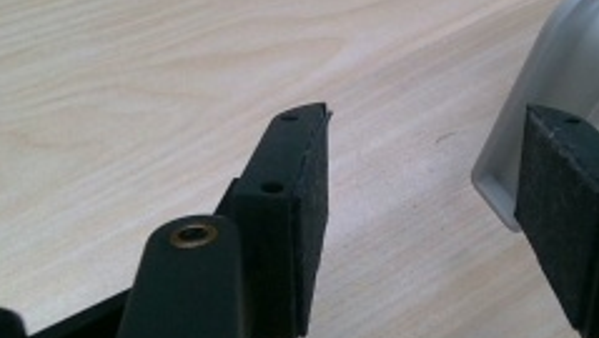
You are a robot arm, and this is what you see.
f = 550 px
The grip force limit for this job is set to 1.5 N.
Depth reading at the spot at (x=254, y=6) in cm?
About 22.9 centimeters from the camera.
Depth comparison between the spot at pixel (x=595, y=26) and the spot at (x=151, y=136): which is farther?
The spot at (x=151, y=136) lies farther out.
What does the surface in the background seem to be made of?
Light wood or wood-look laminate
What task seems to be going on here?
The gripper seems to be open and working near the edge of a grey object, but the exact task isn't clear.
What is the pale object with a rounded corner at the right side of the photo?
It looks like part of a grey plastic tray or container, though only its edge is in view.
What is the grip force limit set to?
1.5 N
